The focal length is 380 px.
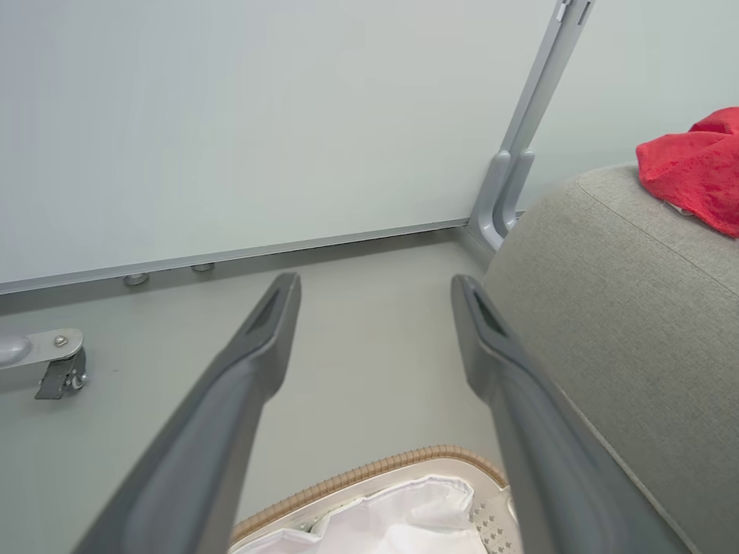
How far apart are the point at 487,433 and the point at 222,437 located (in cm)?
55.1

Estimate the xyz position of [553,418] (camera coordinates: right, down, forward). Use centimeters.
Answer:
(3.2, 2.5, 6.5)

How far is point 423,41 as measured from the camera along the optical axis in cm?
51.2

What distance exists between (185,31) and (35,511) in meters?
0.55

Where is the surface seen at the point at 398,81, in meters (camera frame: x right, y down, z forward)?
(0.043, -0.288, 0.537)

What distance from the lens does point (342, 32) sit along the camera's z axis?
45.9cm

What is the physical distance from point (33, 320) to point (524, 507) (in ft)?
2.39

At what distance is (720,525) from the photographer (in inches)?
13.20

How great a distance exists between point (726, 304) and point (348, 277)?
1.788ft

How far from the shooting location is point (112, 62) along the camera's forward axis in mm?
381

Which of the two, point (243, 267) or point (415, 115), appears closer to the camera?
point (415, 115)

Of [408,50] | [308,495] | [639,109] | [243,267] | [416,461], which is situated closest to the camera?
[308,495]

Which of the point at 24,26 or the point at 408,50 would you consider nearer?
the point at 24,26

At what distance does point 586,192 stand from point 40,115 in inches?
24.88

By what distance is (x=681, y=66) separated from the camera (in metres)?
0.77

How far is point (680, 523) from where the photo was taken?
370 millimetres

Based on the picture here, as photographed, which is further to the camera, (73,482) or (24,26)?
(73,482)

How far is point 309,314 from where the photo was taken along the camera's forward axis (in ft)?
2.13

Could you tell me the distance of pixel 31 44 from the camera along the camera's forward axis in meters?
0.34

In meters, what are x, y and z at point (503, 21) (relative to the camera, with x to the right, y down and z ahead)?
(0.202, -0.386, 0.541)

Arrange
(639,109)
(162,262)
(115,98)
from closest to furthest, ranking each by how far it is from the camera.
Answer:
(115,98) → (162,262) → (639,109)

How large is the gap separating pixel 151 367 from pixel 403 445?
0.38 m

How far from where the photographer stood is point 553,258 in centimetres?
45.6
